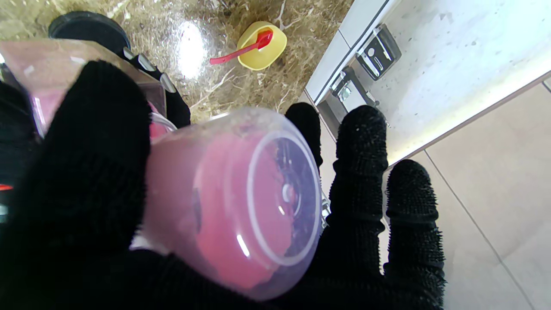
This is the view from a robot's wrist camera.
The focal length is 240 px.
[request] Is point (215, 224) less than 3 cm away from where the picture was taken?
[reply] No.
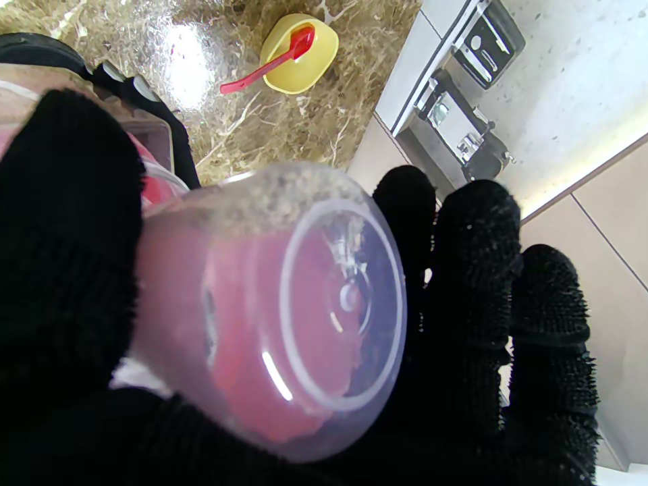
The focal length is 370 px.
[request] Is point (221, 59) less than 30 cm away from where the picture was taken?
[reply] No.
